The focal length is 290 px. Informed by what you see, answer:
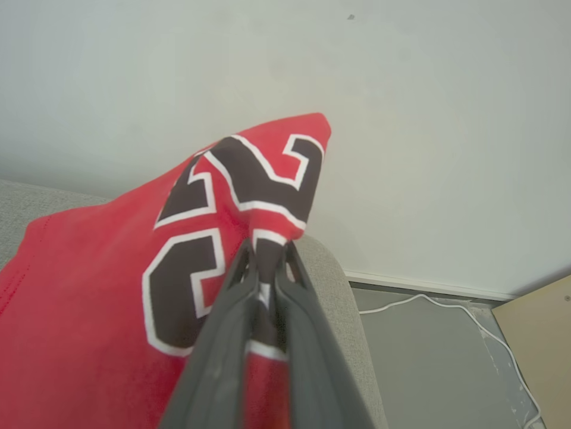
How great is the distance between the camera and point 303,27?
0.30 meters

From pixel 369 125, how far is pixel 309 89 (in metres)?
0.10

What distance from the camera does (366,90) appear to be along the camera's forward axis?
1.185 feet

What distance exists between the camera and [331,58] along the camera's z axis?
12.81 inches

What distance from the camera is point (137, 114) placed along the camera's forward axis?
0.35m

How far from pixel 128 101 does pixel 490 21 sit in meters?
0.41

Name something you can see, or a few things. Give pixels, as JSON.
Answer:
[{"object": "garment", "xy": [94, 280]}]

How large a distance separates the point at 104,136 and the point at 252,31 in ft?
0.78

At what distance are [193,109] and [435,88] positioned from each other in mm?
305

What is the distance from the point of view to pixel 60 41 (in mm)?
275

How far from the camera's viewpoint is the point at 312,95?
359 mm

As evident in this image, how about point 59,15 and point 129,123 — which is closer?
point 59,15

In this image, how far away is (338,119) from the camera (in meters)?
0.39

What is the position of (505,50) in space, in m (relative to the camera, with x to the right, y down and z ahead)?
(0.253, -0.188, 0.331)

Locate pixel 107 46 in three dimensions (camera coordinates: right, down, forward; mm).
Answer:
(-181, -171, 287)

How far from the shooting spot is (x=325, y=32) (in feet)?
0.99
